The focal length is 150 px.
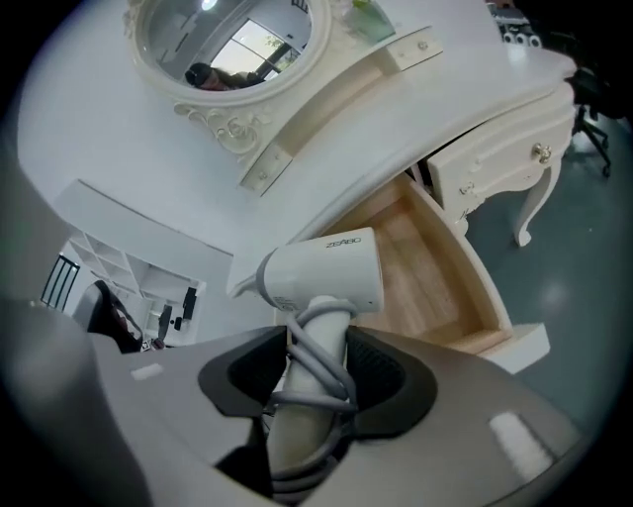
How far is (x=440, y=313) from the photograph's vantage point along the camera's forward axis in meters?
0.16

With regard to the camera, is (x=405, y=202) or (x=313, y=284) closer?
(x=313, y=284)

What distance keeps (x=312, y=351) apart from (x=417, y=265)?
0.21 metres

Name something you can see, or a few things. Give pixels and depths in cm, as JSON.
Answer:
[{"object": "drawer", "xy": [435, 286], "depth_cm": 18.1}, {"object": "white hair dryer", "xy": [321, 273], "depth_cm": 10.0}]

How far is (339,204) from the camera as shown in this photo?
6.92 inches

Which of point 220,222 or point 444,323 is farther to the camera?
point 220,222

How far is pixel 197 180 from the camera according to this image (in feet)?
1.66

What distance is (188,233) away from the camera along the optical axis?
0.74 meters

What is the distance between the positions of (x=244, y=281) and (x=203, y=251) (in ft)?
2.58

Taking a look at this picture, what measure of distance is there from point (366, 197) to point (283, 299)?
0.482 feet

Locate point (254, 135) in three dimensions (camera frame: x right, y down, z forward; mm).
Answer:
(-195, -368, 376)

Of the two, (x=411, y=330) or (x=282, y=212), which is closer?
(x=411, y=330)

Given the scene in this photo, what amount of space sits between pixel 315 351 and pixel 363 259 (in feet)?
0.20

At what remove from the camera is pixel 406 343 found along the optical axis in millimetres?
63

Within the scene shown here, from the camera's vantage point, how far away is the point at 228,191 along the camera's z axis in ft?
1.90

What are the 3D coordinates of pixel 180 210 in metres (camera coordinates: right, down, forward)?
(-0.716, -0.223, 0.606)

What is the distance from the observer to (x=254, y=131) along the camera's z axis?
0.37 metres

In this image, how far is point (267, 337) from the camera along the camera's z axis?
7.6 cm
